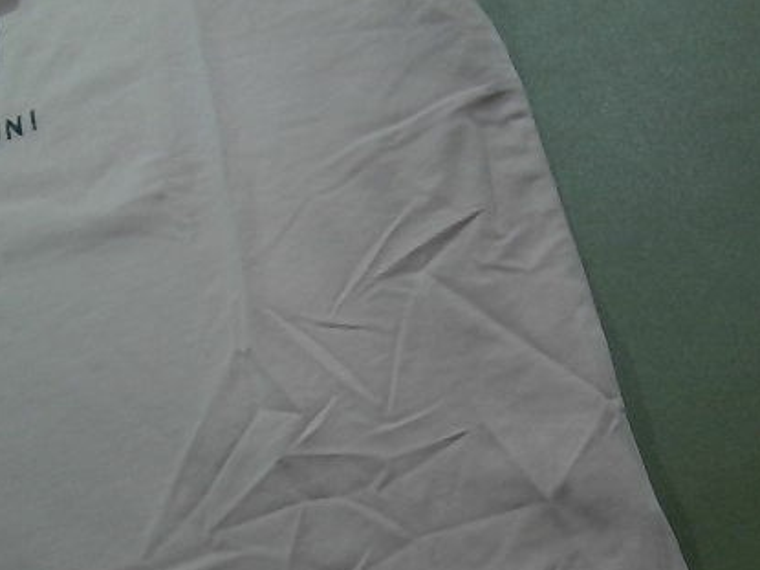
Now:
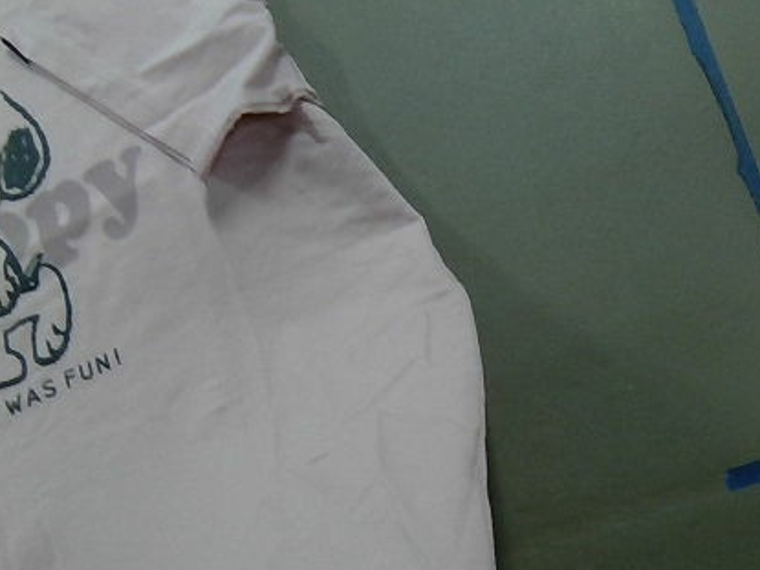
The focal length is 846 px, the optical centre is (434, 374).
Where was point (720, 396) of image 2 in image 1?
out of view
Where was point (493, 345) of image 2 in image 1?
[665, 449]
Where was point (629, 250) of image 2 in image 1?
out of view
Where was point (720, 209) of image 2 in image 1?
out of view
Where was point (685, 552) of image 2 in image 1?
out of view
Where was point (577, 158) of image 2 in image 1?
out of view
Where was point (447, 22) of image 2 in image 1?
out of view
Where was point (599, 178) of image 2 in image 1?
out of view
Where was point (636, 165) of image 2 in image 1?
out of view
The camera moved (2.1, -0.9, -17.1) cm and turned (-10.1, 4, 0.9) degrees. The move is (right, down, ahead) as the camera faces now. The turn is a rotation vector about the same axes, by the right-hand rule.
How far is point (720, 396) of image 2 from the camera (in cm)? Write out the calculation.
In image 1: out of view, so can't triangulate
Estimated depth: about 40.7 cm
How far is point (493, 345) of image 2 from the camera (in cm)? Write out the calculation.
In image 1: (665, 449)
Lens distortion: small
Corrected for the turn = (665, 449) rotated by (10.1, -4, -0.9) degrees = (603, 296)
Shift in x = 603 - 493 = 110 px
Pixels from centre = 603 - 434 = 169 px
Depth = (focal length * move right - pixels from centre * move ahead) / shift = (846 * 2.1 - 169 * (-17.1)) / 110 = (1776.6 - (-2889.9)) / 110 = 4666.5 / 110 = 42.4 cm
